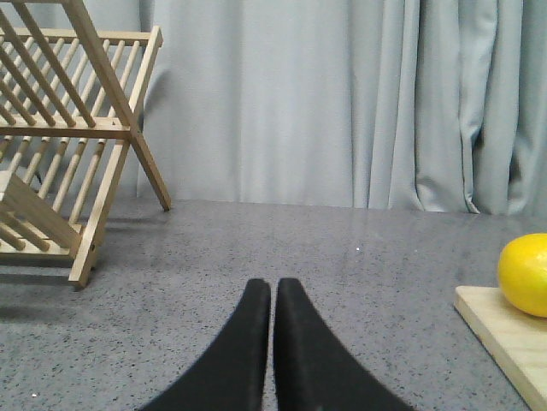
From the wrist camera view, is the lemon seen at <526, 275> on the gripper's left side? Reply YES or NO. NO
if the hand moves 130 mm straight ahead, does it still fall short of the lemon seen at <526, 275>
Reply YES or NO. YES
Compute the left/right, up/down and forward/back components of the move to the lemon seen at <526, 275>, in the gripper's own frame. right: 189 mm, down: 98 mm, forward: 172 mm
